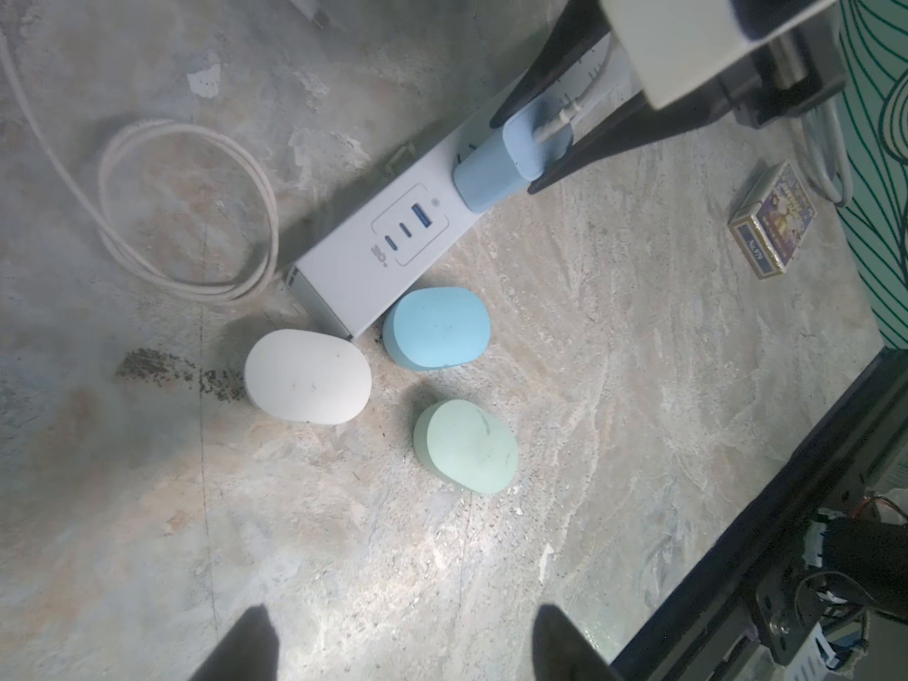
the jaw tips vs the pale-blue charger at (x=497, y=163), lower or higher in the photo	Lower.
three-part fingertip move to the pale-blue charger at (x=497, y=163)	Right by 5 centimetres, up by 8 centimetres and forward by 16 centimetres.
